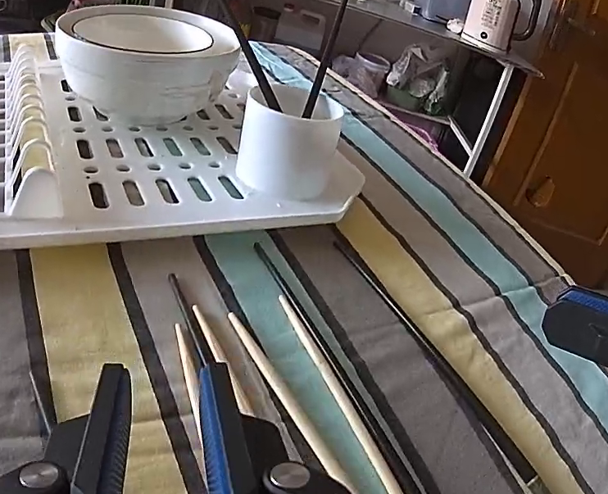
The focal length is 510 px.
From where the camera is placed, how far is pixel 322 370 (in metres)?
0.247

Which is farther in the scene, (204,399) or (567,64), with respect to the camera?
(567,64)

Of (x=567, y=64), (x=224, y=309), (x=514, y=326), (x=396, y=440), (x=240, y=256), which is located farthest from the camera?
(x=567, y=64)

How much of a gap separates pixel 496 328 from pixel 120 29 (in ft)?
1.278

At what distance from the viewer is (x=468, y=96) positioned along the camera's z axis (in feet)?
5.564

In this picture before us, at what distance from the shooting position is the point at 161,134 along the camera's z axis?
38.4 centimetres

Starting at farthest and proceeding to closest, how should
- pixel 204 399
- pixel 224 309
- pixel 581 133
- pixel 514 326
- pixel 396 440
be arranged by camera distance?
pixel 581 133, pixel 514 326, pixel 224 309, pixel 396 440, pixel 204 399

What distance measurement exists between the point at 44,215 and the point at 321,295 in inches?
6.59

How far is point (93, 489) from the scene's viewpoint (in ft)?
0.233

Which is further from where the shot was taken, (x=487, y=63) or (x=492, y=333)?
(x=487, y=63)

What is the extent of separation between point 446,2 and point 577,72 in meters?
0.491

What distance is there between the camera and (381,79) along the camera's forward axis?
1.669 meters

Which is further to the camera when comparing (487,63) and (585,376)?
(487,63)

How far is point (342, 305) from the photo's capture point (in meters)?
0.294

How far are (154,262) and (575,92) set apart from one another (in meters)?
1.656

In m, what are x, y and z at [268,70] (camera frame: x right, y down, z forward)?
(-0.037, -0.220, 0.606)

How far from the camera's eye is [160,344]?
229 millimetres

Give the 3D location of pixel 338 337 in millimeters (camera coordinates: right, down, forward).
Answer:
(20, 49, 272)

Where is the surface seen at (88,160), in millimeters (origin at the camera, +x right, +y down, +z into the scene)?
(-148, -61, 324)

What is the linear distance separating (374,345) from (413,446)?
0.064 m

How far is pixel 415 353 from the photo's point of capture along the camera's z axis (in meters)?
0.281

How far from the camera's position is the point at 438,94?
169.5 cm

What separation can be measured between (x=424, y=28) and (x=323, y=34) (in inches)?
16.42
